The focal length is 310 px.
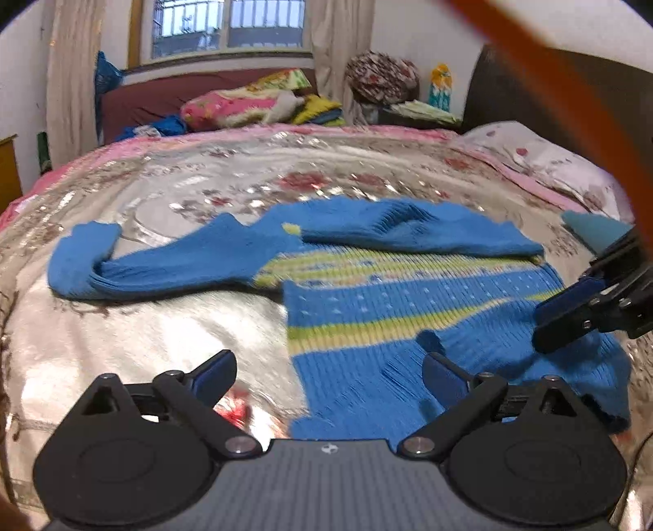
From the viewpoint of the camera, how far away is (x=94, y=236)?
0.27 metres

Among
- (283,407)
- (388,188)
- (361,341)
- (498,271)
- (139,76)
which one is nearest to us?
(283,407)

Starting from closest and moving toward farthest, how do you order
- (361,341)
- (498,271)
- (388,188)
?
(361,341) < (498,271) < (388,188)

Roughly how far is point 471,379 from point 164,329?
0.649ft

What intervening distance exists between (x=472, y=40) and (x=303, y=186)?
1.77m

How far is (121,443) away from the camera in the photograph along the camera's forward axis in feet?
0.16

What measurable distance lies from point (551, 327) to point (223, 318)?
0.727 feet

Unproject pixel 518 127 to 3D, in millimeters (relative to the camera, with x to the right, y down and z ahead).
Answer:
(695, -575, 856)

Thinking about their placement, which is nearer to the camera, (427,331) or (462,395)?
(462,395)

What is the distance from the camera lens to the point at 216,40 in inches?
66.32

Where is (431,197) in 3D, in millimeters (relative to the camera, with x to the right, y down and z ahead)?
(186, -158, 523)

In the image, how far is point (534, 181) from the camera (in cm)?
72.7

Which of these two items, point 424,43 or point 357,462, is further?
point 424,43

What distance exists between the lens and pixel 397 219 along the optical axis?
0.32 meters

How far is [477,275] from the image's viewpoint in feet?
0.94

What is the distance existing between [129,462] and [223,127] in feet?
5.87

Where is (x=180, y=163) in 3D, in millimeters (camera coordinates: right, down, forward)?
(-329, -263, 574)

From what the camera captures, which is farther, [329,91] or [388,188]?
[329,91]

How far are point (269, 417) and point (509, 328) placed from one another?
0.20 m

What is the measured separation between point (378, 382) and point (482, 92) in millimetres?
1710

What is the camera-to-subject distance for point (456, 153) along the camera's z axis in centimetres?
92.9

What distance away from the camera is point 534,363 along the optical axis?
19.6 centimetres

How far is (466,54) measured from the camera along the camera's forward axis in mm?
1346
